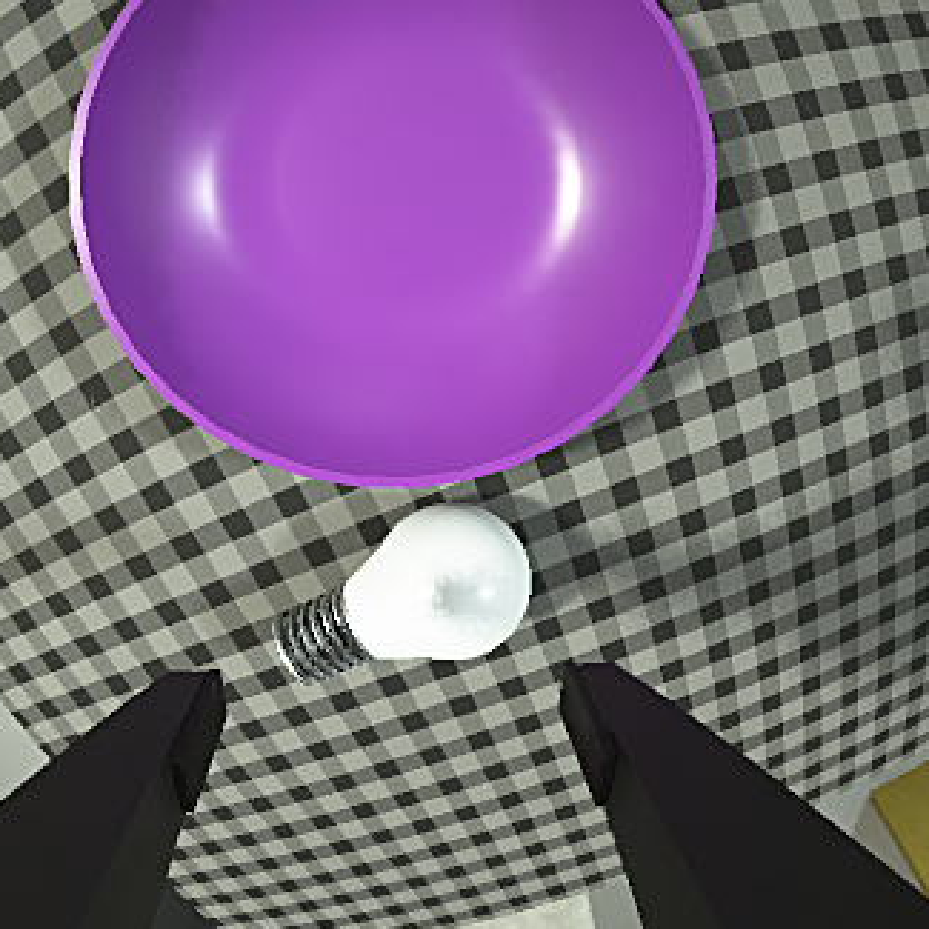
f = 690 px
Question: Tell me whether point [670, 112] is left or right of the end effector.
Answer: right

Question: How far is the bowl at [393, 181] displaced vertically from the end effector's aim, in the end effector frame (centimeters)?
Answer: 10.2 cm up

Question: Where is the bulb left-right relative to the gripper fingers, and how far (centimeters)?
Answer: 0.7 cm right

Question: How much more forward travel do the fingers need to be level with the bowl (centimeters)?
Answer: 8.7 cm

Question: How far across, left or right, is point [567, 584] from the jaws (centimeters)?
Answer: 6.1 cm right

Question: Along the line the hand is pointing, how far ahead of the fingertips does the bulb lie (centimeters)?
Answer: 6.2 cm

